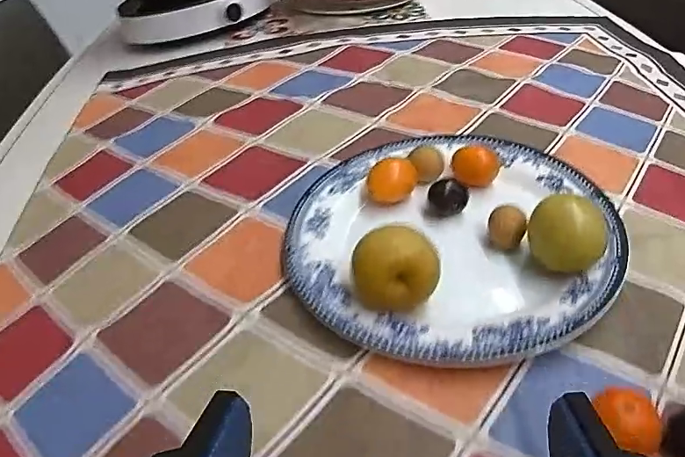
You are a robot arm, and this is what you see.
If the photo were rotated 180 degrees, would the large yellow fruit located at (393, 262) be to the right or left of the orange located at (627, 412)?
Right
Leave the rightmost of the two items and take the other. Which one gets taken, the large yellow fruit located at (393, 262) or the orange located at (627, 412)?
The large yellow fruit
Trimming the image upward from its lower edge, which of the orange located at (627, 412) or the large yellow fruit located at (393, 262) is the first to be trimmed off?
The orange
